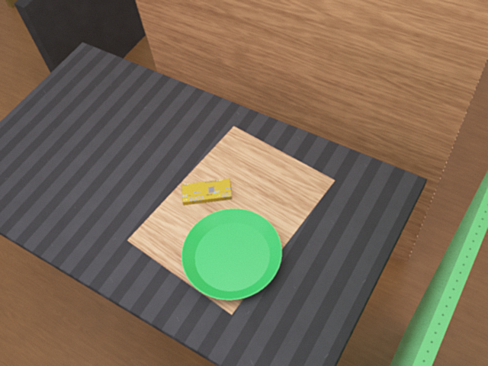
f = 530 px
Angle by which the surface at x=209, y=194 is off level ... 0°
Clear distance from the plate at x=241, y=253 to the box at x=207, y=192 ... 36 mm
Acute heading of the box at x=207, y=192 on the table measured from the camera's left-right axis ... 5°
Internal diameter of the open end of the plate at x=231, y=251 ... 201 mm
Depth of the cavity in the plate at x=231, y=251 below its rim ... 18 mm
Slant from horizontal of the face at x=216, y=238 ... 0°
